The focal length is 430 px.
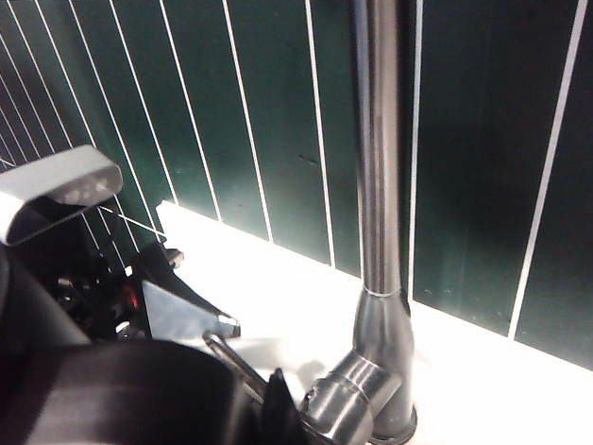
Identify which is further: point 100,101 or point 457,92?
point 100,101

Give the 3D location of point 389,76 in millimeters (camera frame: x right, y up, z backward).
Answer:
(39, 61, -179)

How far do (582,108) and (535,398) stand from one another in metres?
0.210

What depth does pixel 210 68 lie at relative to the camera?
1.215ft

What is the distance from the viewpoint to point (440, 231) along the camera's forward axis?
0.304m

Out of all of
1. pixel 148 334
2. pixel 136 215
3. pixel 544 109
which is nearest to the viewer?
pixel 544 109

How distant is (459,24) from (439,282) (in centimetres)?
18.4

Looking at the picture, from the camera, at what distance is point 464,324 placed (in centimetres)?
33.2

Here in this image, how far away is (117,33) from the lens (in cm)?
42.9

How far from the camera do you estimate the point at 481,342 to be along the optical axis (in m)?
0.321

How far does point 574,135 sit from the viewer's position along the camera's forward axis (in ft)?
0.727

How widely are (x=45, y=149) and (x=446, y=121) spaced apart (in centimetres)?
68.7

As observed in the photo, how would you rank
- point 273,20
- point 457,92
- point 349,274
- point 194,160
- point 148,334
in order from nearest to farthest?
point 457,92 → point 148,334 → point 273,20 → point 349,274 → point 194,160

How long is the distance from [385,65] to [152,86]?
12.91 inches

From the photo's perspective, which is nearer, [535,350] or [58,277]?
[58,277]

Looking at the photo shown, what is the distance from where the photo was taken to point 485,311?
1.036 feet

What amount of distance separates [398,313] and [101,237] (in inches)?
25.13

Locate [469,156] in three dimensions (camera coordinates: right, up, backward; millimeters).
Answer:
(106, 41, -263)

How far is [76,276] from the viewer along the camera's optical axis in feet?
0.848

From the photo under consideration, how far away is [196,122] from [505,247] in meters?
0.297

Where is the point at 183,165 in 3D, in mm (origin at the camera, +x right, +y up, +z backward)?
(-125, 63, -478)

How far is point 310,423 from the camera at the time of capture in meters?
0.243

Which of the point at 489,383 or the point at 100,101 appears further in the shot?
the point at 100,101
